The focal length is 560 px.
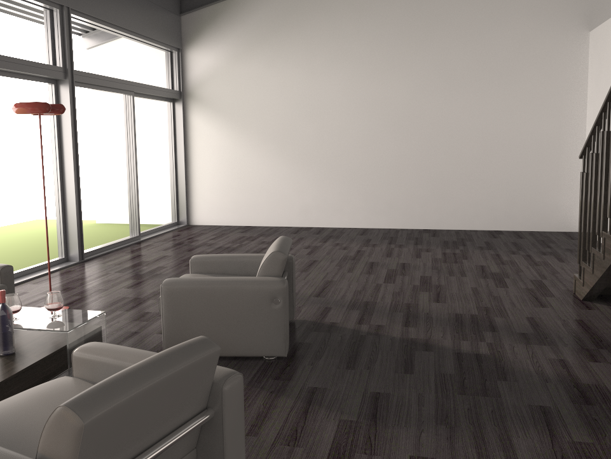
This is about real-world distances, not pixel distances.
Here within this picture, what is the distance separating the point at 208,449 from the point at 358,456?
762 millimetres

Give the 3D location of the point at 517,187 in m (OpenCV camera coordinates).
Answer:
(3.31, -0.66, 8.83)

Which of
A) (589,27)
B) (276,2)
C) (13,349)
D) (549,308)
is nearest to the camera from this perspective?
(13,349)

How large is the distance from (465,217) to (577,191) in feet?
5.59

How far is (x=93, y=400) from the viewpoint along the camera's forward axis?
1628 mm

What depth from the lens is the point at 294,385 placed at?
11.1ft

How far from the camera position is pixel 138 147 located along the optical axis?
33.1 feet

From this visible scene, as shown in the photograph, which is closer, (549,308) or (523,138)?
(549,308)

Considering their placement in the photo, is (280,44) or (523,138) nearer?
(523,138)

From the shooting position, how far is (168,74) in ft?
31.5

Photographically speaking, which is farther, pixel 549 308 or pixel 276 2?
pixel 276 2

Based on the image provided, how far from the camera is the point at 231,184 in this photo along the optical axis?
982cm

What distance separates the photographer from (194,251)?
757cm

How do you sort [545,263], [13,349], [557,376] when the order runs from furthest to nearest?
1. [545,263]
2. [557,376]
3. [13,349]

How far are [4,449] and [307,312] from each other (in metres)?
3.24

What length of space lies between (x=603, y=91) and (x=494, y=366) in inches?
222

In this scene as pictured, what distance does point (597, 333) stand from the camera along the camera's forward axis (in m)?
4.20

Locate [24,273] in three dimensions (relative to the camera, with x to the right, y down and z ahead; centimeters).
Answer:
(-310, 48, 623)

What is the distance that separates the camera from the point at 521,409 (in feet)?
10.0

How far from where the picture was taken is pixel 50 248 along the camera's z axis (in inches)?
313

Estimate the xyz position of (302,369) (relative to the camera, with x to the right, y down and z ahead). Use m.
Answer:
(-0.02, 0.88, 3.61)

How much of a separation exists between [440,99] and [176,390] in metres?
7.84

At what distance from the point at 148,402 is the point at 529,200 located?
8.13 m
